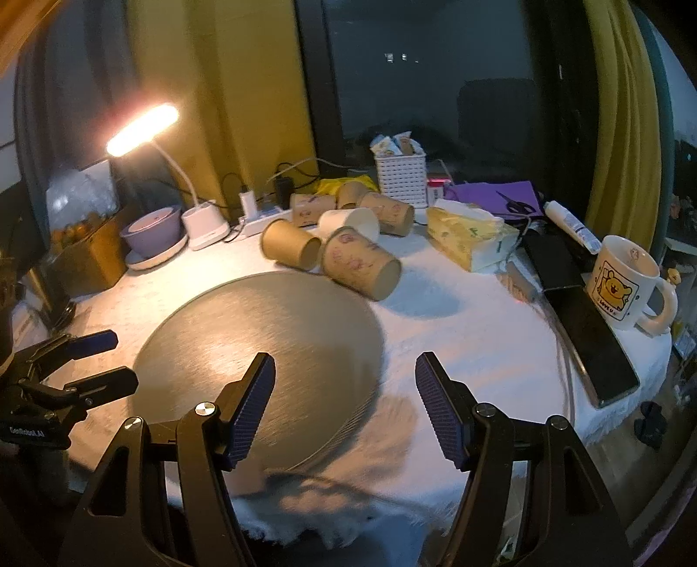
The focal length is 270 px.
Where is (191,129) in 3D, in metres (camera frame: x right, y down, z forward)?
(-0.324, -0.327, 0.427)

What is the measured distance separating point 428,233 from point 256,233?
34.6 cm

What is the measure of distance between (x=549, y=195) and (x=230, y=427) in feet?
3.783

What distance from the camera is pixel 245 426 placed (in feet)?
0.255

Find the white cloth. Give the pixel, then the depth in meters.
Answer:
[458,332], 0.256 meters

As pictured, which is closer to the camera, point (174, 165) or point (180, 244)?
point (174, 165)

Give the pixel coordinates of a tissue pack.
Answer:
(471,238)

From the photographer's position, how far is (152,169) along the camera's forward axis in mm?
482

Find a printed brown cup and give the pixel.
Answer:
(360,264)

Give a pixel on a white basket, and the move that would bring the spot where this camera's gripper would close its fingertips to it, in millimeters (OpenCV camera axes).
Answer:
[401, 177], offset (111, -250, 366)

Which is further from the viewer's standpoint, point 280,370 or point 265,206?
point 265,206

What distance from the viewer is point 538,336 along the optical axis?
0.733 ft

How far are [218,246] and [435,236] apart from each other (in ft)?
1.392

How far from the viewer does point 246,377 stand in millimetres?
95

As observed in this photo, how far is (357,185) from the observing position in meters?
0.510

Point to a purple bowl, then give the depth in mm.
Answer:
(153, 225), 445 mm

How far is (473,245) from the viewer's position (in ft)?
1.001

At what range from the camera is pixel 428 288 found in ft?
1.047

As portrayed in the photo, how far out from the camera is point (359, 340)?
10.48 inches

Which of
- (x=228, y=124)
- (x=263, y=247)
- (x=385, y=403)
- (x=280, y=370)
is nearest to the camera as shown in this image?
(x=385, y=403)

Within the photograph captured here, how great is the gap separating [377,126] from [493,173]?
1.458 ft

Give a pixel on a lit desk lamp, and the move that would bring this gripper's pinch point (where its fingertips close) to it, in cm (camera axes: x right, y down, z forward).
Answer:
[144,131], offset (-35.5, -30.7, 18.5)

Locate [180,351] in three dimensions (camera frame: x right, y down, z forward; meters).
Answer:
(-0.203, 0.082, 0.278)
